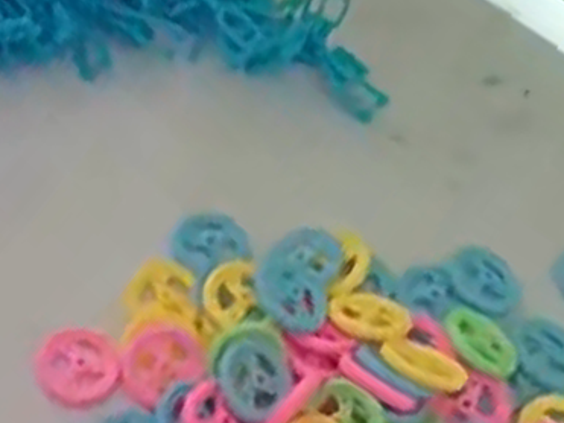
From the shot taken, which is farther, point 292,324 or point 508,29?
point 508,29

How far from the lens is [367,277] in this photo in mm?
407

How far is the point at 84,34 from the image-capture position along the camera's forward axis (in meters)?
0.436

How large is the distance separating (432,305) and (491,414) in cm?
5.1

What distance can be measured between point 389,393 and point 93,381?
104mm

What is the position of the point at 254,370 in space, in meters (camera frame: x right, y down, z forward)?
(-0.009, 0.055, 0.357)

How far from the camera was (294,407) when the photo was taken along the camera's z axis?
13.81 inches

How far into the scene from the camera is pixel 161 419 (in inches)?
13.97

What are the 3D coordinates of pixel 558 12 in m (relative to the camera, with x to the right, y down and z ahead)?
(0.126, -0.091, 0.516)

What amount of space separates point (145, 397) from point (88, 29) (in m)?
0.163

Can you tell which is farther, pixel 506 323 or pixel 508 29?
pixel 508 29

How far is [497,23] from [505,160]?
0.245ft

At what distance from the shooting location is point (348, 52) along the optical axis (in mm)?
472

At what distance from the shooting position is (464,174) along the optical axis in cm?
46.4

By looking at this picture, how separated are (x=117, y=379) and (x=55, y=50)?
0.149 meters

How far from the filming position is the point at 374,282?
16.08 inches

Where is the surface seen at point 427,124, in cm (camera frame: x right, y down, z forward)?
(6.2, -3.7, 47.0)

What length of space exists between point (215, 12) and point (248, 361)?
17.1 cm

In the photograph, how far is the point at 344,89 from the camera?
0.459 m

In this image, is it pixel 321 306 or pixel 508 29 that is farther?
pixel 508 29

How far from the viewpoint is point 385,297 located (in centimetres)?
39.8
